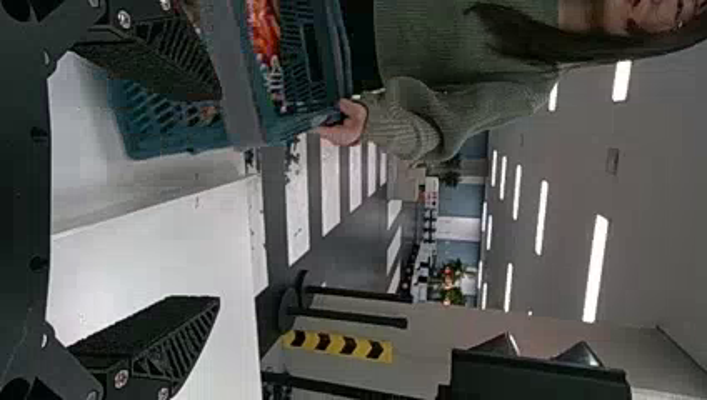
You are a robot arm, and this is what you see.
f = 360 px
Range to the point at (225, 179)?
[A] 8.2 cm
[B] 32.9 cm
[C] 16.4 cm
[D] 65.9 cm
[D]
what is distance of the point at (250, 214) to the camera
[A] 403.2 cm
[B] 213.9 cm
[B]
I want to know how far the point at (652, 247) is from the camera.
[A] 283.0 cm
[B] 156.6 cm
[A]
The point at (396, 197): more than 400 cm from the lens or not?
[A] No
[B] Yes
[B]
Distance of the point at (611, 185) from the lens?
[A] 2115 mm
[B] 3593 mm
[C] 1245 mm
[B]
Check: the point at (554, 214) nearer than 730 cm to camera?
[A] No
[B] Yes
[B]
